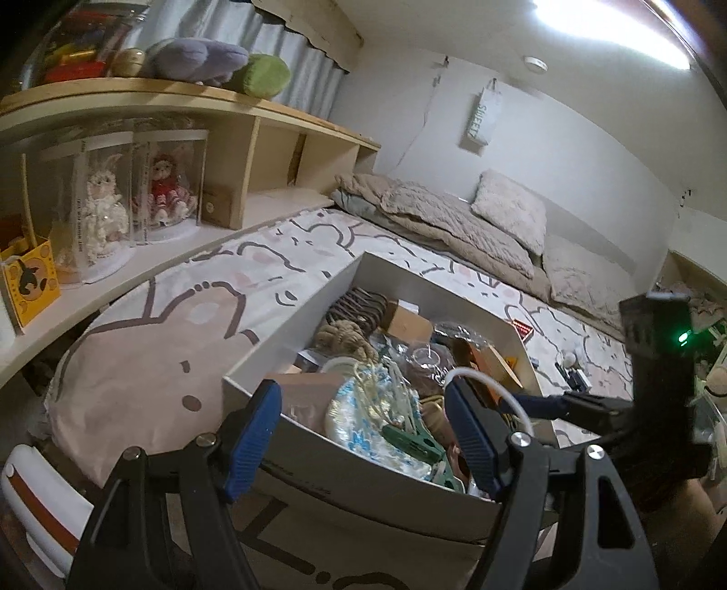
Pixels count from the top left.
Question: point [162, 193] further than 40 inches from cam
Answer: no

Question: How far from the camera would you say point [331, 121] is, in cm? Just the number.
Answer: 126.0

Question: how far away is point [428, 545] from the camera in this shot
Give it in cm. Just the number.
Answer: 16.2

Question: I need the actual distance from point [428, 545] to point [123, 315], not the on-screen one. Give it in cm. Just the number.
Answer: 41.1

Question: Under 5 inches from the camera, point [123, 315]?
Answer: no

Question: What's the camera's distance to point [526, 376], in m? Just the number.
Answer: 0.293

